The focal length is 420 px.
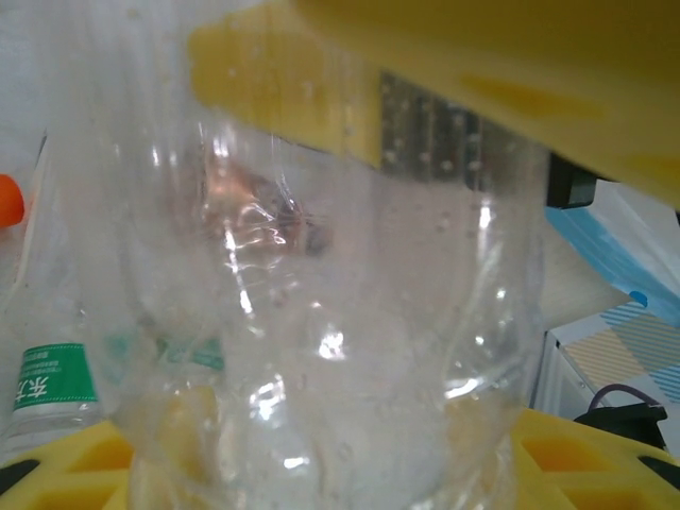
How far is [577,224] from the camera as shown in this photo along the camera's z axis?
31.6cm

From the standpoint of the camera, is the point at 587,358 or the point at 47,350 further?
the point at 587,358

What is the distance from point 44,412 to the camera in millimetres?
179

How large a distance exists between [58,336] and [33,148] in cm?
16.2

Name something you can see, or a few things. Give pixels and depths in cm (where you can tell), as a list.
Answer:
- green-labelled bottle (48,388): 18.3 cm
- orange cap (9,200)
- clear plastic bottle (329,319)

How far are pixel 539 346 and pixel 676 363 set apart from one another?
183 millimetres

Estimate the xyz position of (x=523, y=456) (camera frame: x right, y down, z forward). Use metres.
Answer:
(0.029, 0.030, 0.063)

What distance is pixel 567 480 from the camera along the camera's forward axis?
0.06m

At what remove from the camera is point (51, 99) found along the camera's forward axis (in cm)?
30.8

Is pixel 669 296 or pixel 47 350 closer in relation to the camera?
pixel 47 350

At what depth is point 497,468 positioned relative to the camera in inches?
2.41

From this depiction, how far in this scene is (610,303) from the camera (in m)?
0.38

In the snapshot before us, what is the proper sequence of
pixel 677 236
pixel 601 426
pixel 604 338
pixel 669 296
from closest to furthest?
pixel 677 236 < pixel 669 296 < pixel 601 426 < pixel 604 338

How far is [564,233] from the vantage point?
331 millimetres

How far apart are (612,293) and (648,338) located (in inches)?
12.10

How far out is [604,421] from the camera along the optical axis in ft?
1.17

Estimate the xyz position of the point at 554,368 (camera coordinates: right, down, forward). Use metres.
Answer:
(0.320, 0.162, 0.601)

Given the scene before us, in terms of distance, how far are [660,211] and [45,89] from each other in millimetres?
459
